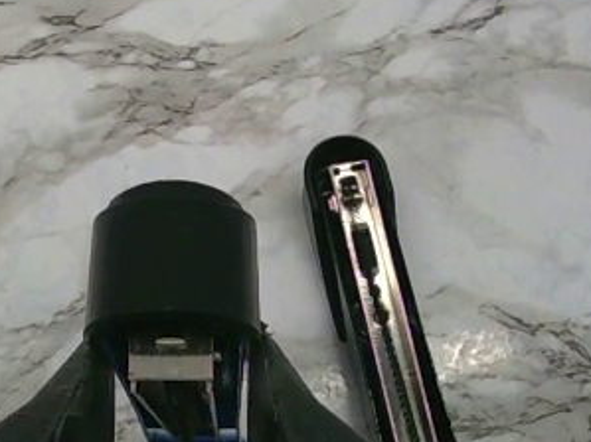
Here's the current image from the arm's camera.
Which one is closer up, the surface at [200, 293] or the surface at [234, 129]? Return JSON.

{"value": "surface at [200, 293]"}

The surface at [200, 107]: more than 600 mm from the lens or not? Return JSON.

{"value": false}

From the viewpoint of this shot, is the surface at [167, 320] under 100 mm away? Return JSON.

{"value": false}

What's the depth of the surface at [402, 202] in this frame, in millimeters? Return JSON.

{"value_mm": 288}

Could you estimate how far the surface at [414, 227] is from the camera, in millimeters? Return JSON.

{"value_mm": 285}

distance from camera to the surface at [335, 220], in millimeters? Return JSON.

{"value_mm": 258}

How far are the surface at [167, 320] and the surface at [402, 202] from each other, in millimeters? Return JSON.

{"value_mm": 167}

